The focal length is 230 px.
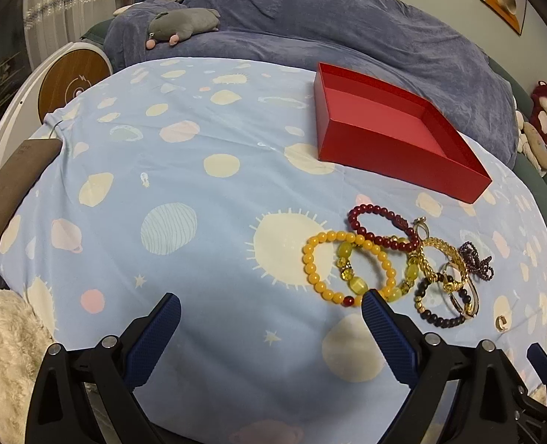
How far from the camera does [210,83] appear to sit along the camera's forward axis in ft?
1.074

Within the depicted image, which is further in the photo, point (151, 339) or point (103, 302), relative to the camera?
point (103, 302)

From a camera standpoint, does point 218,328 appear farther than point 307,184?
No

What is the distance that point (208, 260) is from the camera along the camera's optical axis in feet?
0.488

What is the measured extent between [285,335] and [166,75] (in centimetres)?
48.7

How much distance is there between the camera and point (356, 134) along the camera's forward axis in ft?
0.631

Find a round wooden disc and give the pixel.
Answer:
[72,86]

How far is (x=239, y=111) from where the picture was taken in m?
0.269

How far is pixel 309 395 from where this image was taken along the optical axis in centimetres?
10.4

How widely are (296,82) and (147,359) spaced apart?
17.23 inches

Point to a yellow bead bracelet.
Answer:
(349, 269)

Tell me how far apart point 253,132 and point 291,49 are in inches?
31.43

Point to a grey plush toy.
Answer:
(184, 23)

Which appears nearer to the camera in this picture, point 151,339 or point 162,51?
point 151,339

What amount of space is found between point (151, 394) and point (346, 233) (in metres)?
0.175

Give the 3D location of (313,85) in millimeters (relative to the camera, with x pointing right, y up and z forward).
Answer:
(74, 250, 362)

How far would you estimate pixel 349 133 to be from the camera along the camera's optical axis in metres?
0.193

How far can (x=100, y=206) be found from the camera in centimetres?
16.1

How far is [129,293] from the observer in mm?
126

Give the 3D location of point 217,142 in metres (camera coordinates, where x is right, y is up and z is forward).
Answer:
(-0.058, 0.083, 0.225)

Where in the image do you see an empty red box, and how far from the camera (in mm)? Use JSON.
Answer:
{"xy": [395, 128], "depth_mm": 307}

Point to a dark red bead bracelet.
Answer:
(380, 227)
